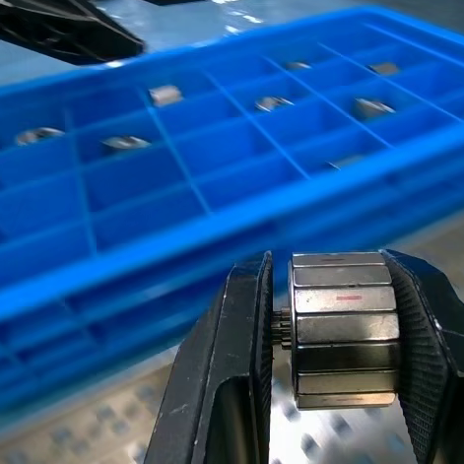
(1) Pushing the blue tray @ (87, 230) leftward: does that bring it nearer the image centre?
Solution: No.
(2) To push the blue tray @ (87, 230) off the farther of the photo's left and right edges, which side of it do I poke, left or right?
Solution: Left.
